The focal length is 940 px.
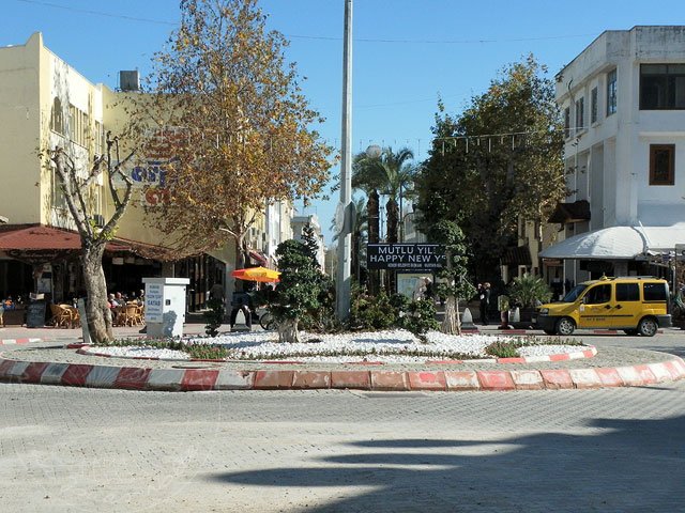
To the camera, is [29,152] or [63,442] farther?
[29,152]

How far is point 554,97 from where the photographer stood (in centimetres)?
4900

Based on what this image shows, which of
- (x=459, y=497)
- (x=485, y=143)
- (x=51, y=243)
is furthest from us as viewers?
(x=485, y=143)

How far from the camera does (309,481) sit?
7.36 m

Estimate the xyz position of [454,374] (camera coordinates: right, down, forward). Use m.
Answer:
(1.71, 1.81, 14.41)

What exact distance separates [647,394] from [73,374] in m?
8.97

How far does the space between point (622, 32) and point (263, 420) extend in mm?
34238

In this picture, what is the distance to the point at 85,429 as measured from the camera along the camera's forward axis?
1004cm

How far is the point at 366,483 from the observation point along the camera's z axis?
23.9ft

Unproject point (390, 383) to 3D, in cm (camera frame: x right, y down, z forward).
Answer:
(71, 189, 1406)

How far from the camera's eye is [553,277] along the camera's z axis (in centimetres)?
5281

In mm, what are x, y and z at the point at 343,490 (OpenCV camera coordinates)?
(4, 1755, 7066)

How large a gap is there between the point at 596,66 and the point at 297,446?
3665cm

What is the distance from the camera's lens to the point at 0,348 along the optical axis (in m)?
23.3

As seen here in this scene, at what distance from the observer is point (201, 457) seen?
8352 millimetres

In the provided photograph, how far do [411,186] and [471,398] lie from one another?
48154mm

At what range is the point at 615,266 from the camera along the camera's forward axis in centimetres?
3969

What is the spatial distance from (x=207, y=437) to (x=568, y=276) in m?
39.9

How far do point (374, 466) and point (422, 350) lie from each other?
9029 mm

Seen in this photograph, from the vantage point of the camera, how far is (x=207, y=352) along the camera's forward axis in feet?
54.2

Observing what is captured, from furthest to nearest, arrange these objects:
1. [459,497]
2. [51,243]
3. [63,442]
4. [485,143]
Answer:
[485,143] → [51,243] → [63,442] → [459,497]

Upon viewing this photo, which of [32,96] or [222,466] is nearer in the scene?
[222,466]

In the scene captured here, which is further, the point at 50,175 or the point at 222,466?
the point at 50,175
